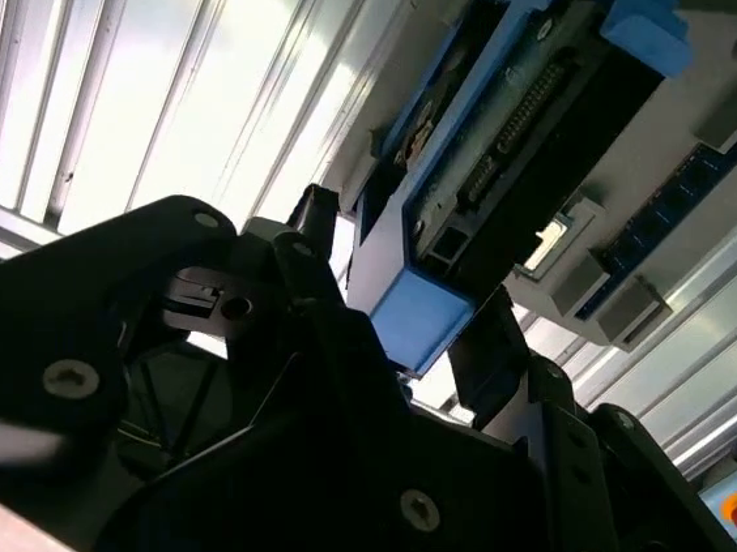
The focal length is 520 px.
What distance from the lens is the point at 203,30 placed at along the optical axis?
24.9 cm

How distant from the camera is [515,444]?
9.8cm

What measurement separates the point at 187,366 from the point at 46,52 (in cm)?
125.4

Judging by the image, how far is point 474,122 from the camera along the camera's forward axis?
134 mm

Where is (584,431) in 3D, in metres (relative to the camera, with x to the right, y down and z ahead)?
(0.040, 0.029, 0.095)

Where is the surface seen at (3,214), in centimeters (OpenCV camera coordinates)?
(-21.2, -3.6, 29.7)

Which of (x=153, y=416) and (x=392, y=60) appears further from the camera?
(x=153, y=416)

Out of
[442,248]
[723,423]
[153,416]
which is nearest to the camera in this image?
[442,248]

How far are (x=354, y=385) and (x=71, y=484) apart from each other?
3.8 cm

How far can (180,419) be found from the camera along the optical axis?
1.38 metres

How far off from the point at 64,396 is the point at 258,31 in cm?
23.1

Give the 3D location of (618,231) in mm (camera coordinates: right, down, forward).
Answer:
(137, -24, 284)

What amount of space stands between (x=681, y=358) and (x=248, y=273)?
1.103 feet

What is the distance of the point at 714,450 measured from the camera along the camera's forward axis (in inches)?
15.02

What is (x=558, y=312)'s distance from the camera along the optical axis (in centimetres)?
31.2

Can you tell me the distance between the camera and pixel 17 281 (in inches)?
2.79

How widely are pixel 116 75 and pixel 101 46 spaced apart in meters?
0.01

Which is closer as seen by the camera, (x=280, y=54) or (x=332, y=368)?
(x=332, y=368)

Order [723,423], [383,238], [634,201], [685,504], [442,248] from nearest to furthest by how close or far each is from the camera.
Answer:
[685,504]
[442,248]
[383,238]
[634,201]
[723,423]

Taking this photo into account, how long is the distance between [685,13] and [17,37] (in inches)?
12.34

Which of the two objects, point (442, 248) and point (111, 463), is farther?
point (442, 248)

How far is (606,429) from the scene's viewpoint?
4.37 inches

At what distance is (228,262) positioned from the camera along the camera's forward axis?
10.1 centimetres
